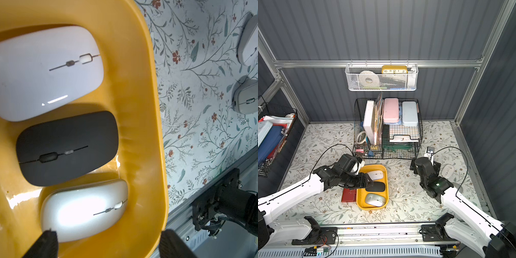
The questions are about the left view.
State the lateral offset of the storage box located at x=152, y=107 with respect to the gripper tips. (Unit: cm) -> For the storage box located at x=152, y=107: 4.3 cm to the right.
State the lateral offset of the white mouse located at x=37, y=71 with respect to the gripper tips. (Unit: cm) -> For the white mouse located at x=37, y=71: 5.3 cm to the left.
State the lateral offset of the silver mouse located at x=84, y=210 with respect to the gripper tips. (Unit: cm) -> For the silver mouse located at x=84, y=210: 2.3 cm to the left.
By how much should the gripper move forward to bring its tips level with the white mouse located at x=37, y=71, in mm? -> 80 mm ahead.
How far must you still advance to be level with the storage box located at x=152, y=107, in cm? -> The storage box located at x=152, y=107 is 9.6 cm ahead.
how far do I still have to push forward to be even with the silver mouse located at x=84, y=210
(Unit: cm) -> 6.7 cm from the fingertips.
